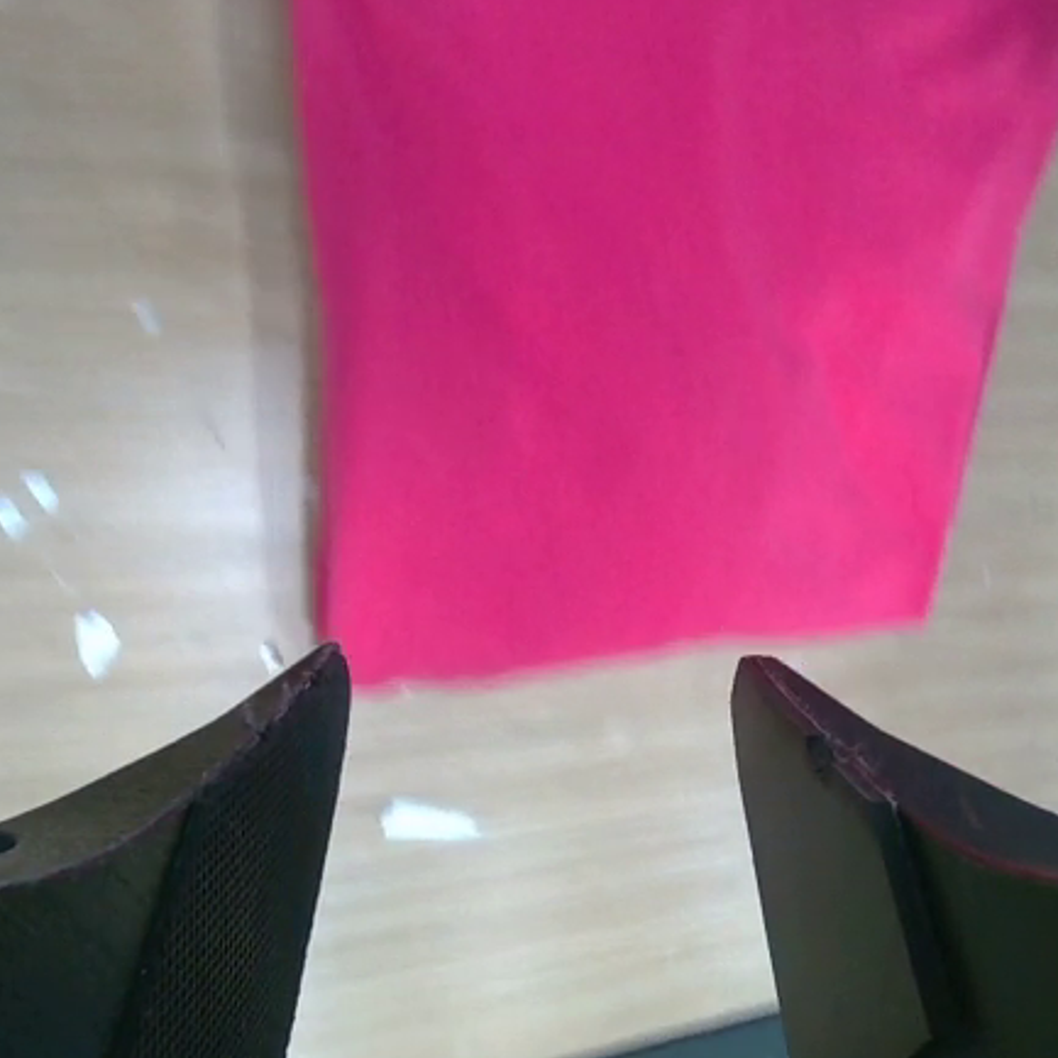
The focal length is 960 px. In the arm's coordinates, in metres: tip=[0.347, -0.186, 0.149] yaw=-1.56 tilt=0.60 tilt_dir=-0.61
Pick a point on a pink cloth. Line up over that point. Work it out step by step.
Pink cloth: pixel (668, 228)
Where the gripper would land: (388, 466)
Error right in the picture ≈ 0.080 m
Error up in the picture ≈ 0.056 m
Picture right, in the arm's axes = (cos(yaw), sin(yaw)) = (cos(-1.56), sin(-1.56)) = (0.011, -1.000)
Picture up, in the arm's axes = (-sin(yaw), cos(yaw)) = (1.000, 0.011)
Move = error right * picture right + error up * picture up = 0.080 * (0.011, -1.000) + 0.056 * (1.000, 0.011) = (0.057, -0.079) m
New position = tip + move = (0.347, -0.186) + (0.057, -0.079) = (0.404, -0.265) m
Distance to move = sqrt(0.057^2 + (-0.079)^2) = 0.097 m
Lined up to begin with (within 0.02 m)? 0.097 >= 0.02, so no
